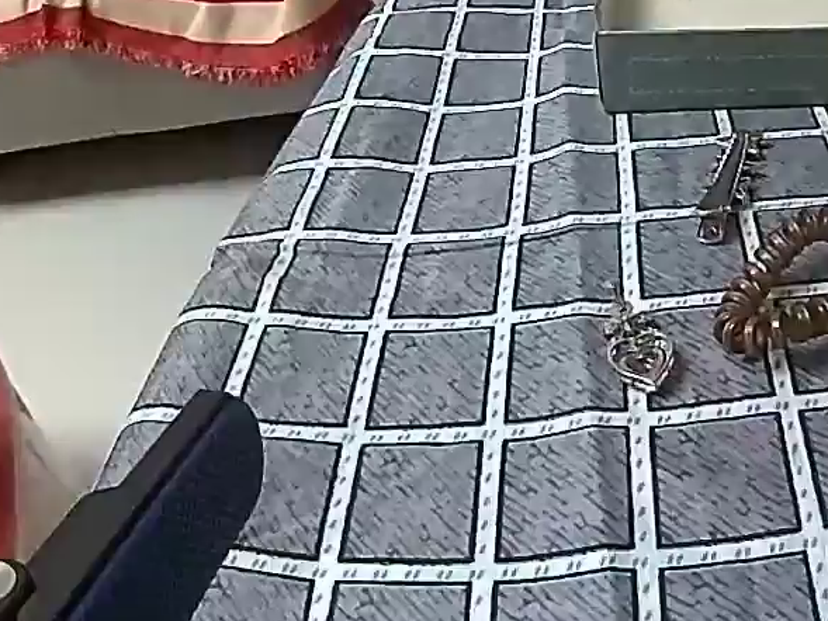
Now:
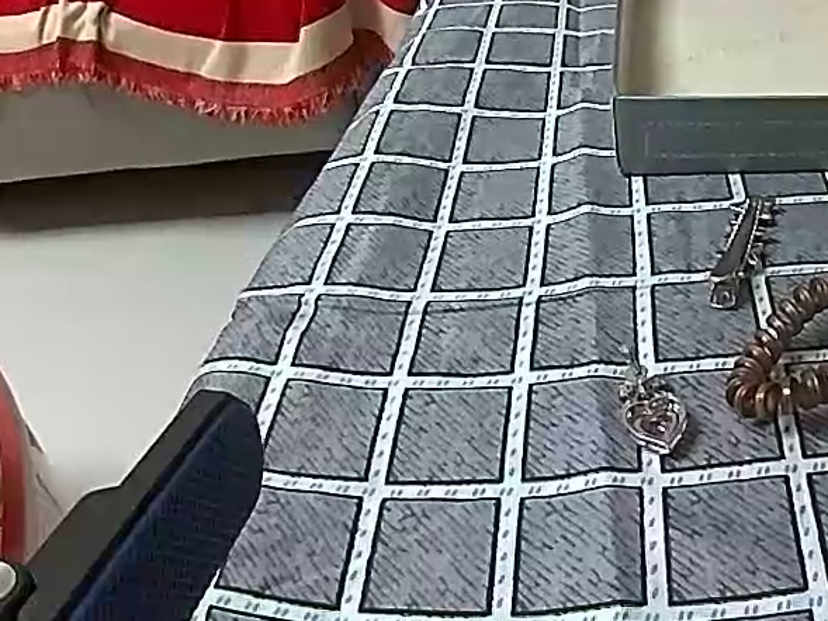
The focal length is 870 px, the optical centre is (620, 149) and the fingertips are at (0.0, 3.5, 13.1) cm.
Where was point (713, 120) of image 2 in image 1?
[699, 55]
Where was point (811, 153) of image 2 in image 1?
[800, 88]
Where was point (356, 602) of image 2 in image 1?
[335, 551]
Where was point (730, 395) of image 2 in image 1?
[718, 331]
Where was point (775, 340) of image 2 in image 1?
[764, 274]
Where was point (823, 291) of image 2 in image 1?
[812, 224]
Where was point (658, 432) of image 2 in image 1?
[644, 369]
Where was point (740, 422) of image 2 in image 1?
[729, 358]
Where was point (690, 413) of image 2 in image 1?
[677, 350]
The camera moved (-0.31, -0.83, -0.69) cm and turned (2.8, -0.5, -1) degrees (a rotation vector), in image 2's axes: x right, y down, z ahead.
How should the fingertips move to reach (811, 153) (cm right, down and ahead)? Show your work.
In image 1: (800, 88)
Lens distortion: too large to triangulate
Estimated depth ≈ 34.7 cm
Right of the camera ≈ 7.8 cm
Down from the camera ≈ 0.2 cm
Offset = (right, down, depth) - fingertips = (7.8, 0.2, 34.7) - (0.0, 3.5, 13.1) = (7.8, -3.3, 21.6) cm
Is that point where the fingertips would close? no
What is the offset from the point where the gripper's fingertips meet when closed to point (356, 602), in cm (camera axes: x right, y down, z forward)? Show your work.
In image 1: (335, 551)
Lens distortion: too large to triangulate
Estimated depth ≈ 19.2 cm
Right of the camera ≈ -6.7 cm
Down from the camera ≈ 11.5 cm
Offset = (right, down, depth) - fingertips = (-6.7, 11.5, 19.2) - (0.0, 3.5, 13.1) = (-6.7, 8.0, 6.1) cm
Is that point where the fingertips would close? no
